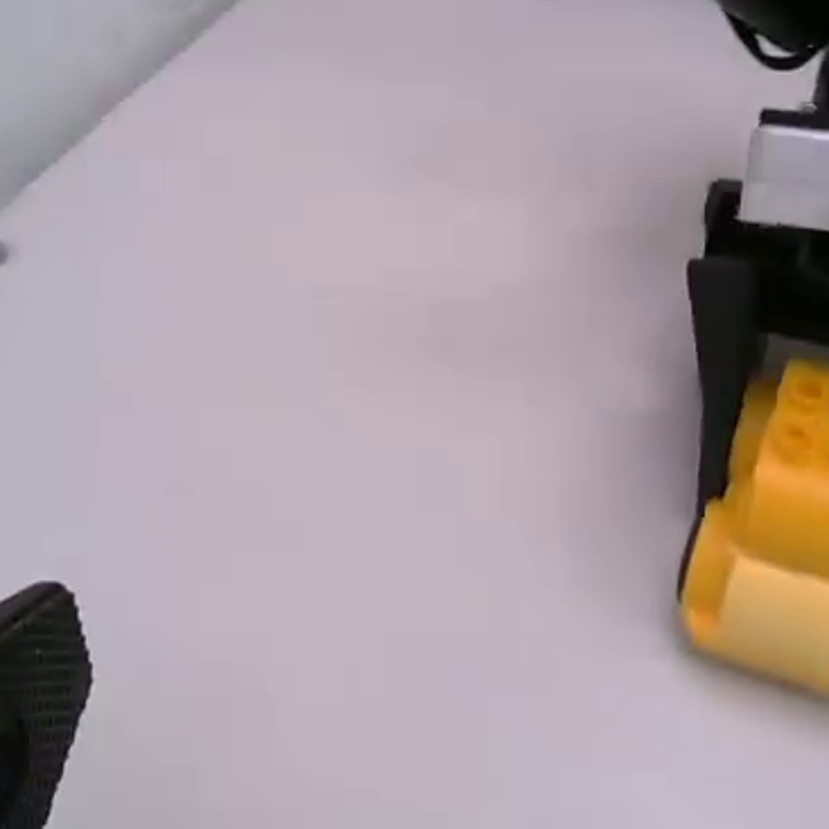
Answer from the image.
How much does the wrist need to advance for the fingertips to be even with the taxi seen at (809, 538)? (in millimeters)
110
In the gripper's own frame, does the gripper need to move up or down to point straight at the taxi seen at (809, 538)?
down
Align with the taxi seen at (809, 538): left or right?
right
